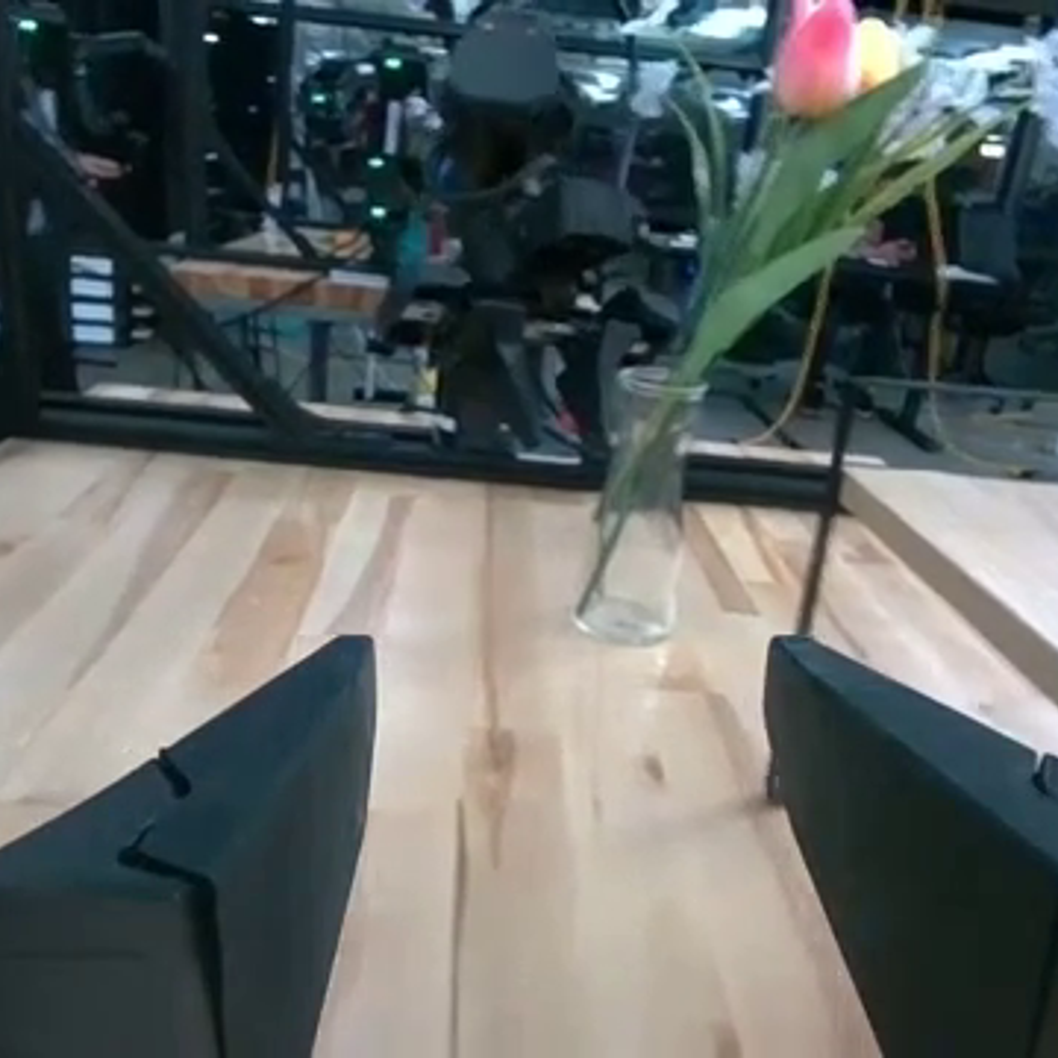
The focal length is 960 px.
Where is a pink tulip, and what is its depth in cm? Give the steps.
Pixel: (818, 72)
Edge pixels: (777, 58), (856, 58)
Size in the image = 856 - 777 = 79 px
Real size ≈ 3.0 cm
Distance = focal length · real size / size in the image = 960 · 3.0 / 79 = 36.5 cm
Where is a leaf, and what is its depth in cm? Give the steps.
Pixel: (747, 298)
Edge pixels: (688, 353), (828, 232)
Size in the image = √((828 - 688)² + (353 - 232)²) = 185 px
Real size ≈ 8.4 cm
Distance = focal length · real size / size in the image = 960 · 8.4 / 185 = 43.6 cm
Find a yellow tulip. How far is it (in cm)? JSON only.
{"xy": [877, 54], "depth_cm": 37.9}
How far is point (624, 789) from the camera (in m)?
0.40
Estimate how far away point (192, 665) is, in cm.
45.5
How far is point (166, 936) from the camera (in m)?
0.05
